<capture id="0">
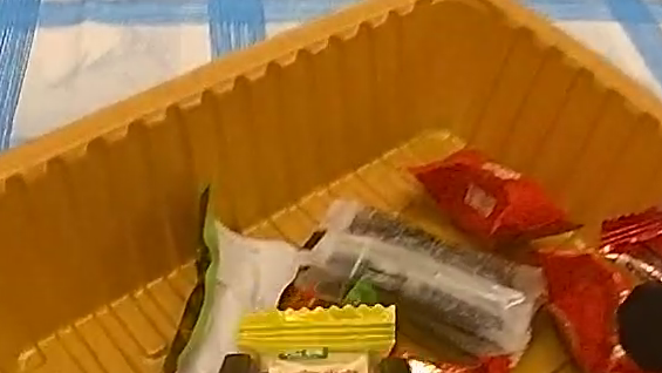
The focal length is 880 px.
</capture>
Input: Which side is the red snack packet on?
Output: right
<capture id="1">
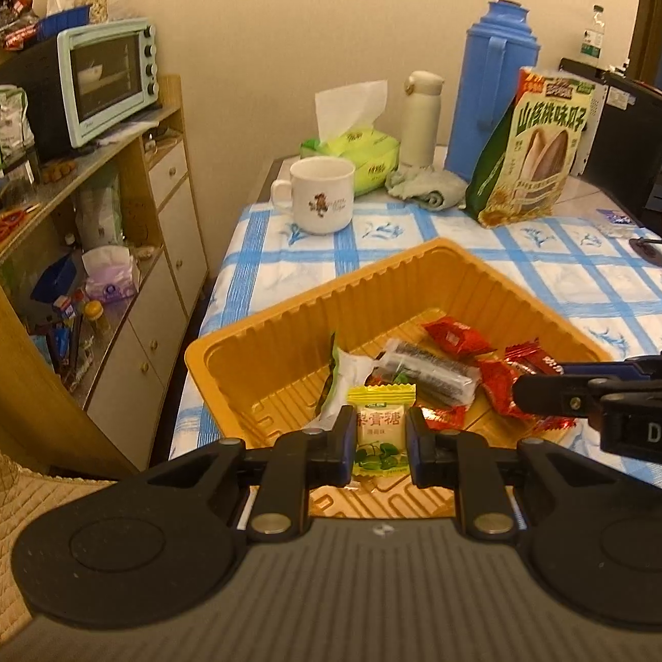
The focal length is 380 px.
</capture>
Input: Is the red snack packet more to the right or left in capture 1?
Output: right
